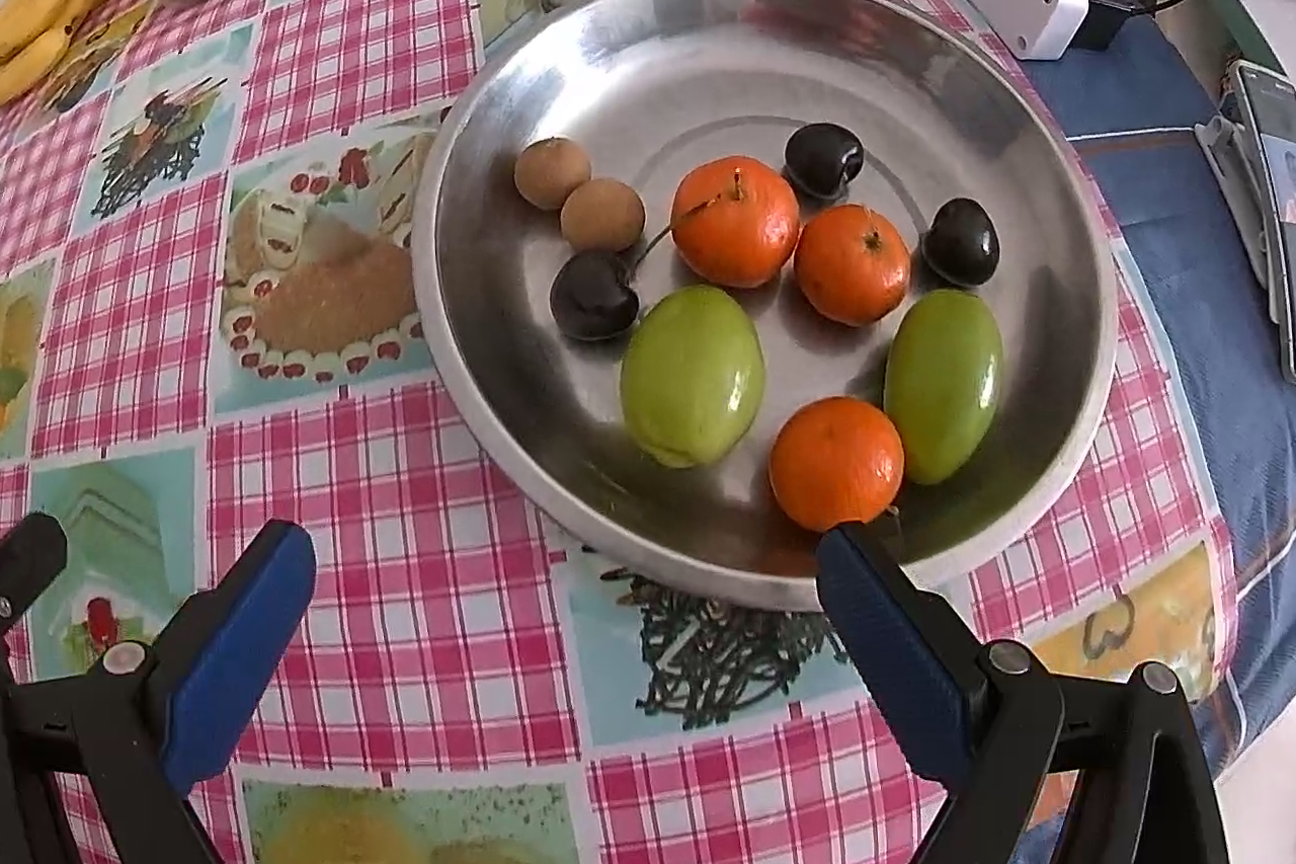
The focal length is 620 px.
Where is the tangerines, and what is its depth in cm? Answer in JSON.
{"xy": [838, 464], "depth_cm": 14.4}
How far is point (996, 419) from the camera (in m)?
0.164
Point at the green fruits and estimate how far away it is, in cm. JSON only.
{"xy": [692, 376], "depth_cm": 15.6}
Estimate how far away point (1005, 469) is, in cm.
14.6
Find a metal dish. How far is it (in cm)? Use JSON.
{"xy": [767, 11], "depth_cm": 22.1}
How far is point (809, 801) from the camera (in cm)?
13.4
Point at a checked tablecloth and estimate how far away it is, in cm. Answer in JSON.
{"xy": [403, 568], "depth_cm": 18.0}
